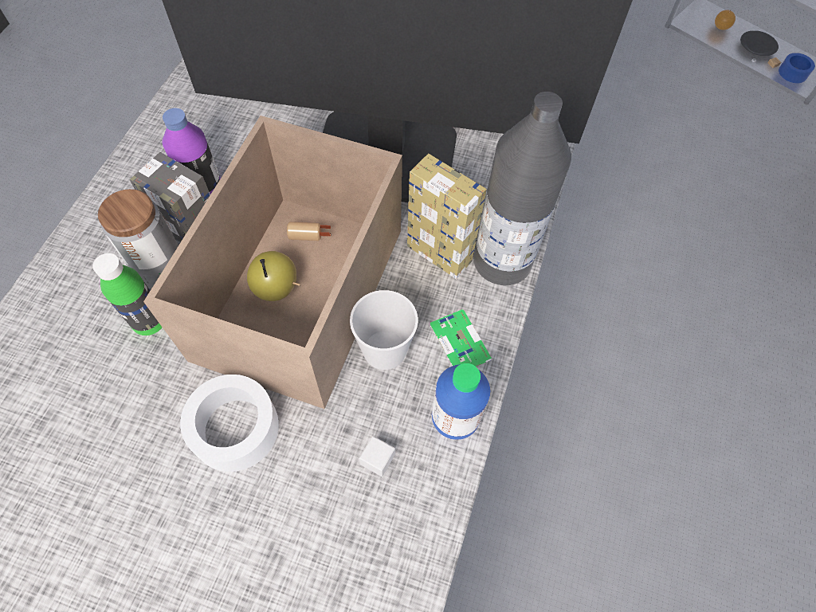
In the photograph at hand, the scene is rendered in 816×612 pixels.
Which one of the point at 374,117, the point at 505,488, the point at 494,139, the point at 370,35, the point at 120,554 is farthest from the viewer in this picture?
the point at 505,488

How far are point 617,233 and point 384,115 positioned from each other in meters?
1.261

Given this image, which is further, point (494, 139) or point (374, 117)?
point (494, 139)

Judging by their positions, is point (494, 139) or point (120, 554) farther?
point (494, 139)

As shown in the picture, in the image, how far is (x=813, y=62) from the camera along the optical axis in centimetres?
228.2

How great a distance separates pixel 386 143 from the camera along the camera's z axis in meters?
1.001

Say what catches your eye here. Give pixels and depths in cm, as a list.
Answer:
- bottle (126, 293): 77.2 cm
- cube (377, 456): 75.9 cm

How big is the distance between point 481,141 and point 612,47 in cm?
30.3

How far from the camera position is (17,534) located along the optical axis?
739 millimetres

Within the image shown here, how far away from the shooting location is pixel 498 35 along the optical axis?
0.784 meters

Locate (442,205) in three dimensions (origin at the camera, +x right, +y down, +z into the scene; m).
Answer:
(0.044, -0.129, 0.798)

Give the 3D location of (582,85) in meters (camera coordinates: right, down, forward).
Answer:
(0.231, -0.292, 0.831)

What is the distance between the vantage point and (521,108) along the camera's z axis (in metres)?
0.882

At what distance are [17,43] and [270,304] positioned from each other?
84.87 inches

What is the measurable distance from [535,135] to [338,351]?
1.153ft

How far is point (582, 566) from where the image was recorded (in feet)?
4.971

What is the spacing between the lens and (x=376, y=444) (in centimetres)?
76.6

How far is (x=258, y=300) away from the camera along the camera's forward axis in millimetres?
890
